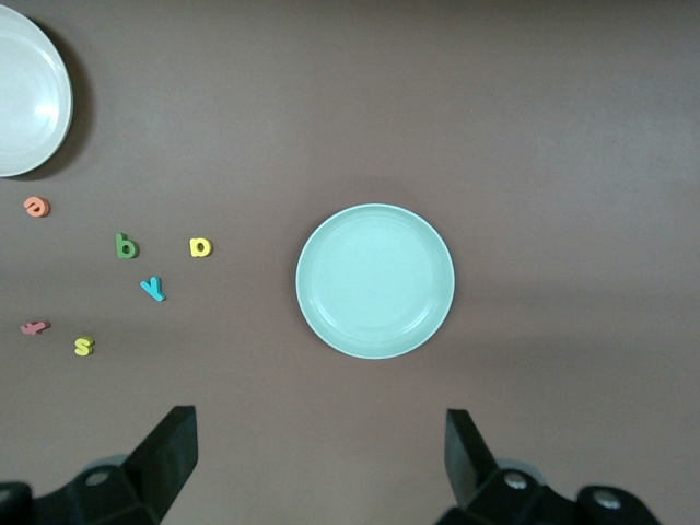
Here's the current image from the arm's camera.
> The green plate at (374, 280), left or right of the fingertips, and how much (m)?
0.043m to the right.
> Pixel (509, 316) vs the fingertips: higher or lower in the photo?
Higher.
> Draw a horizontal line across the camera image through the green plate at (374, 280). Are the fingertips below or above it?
Below.
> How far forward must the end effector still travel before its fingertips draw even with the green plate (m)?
0.388m.
